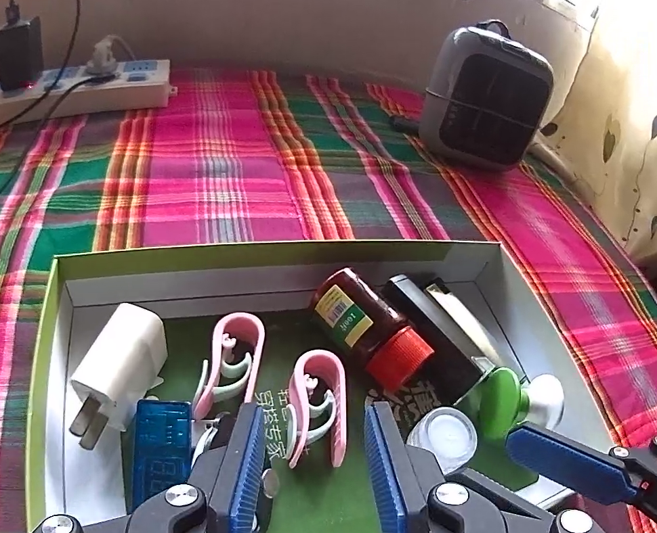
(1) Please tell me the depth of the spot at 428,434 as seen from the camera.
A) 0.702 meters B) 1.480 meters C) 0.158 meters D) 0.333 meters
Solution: C
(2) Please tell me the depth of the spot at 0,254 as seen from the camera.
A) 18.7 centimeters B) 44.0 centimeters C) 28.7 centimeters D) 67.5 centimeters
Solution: A
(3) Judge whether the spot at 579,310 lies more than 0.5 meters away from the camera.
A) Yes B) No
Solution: B
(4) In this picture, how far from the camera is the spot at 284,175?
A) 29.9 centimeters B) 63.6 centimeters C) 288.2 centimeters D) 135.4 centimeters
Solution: A
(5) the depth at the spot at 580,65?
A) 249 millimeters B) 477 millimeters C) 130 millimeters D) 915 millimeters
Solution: B
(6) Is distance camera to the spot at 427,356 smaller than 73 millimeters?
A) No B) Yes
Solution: A
